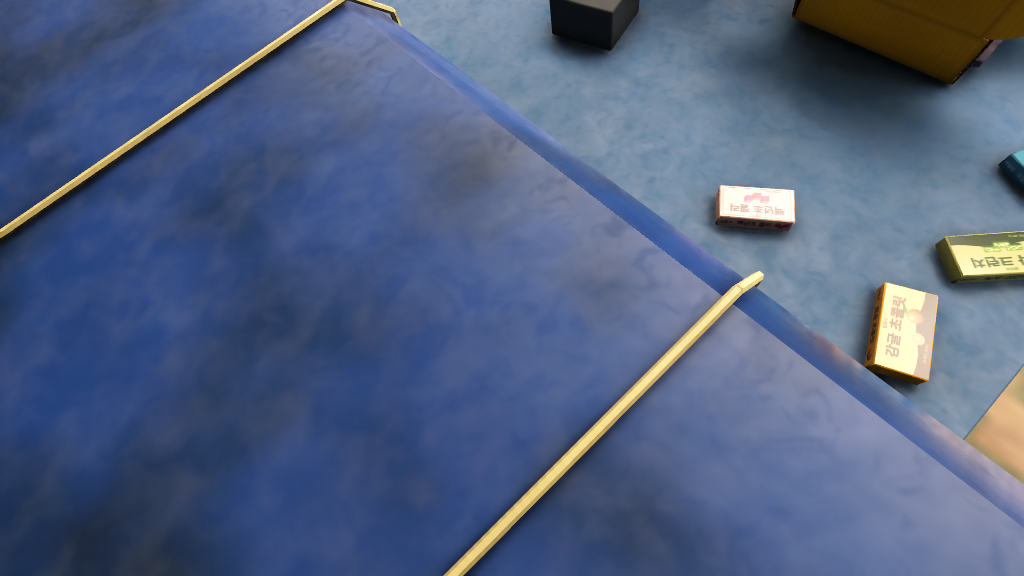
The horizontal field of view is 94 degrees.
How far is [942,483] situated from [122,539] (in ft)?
2.15

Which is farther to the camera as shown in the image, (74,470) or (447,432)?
(74,470)

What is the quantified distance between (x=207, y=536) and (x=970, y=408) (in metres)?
0.78

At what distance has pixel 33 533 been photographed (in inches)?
16.93

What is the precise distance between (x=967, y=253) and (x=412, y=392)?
67.5cm

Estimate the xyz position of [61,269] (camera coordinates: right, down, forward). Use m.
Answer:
(-0.521, -0.021, 0.554)

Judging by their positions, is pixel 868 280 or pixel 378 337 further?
pixel 868 280

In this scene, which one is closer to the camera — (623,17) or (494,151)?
(494,151)

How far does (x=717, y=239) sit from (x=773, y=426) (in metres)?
0.35

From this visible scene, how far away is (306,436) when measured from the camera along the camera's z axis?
0.43 m

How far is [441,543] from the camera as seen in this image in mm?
377

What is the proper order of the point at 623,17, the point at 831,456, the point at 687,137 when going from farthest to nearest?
the point at 623,17, the point at 687,137, the point at 831,456

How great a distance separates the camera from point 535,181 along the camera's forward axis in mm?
505

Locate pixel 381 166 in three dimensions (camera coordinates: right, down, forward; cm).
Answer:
(-14.8, -13.8, 54.5)

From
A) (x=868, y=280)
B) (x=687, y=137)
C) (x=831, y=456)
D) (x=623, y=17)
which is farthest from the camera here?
(x=623, y=17)

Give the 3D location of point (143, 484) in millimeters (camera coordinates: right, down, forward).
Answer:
(-333, 178, 433)

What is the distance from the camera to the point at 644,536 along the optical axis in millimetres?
358

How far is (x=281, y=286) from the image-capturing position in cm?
49.9

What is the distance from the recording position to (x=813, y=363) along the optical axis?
393 millimetres

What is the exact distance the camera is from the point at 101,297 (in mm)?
529

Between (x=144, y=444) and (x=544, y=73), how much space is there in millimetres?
767

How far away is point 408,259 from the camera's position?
1.604 feet

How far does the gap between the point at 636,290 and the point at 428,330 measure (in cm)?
19.7
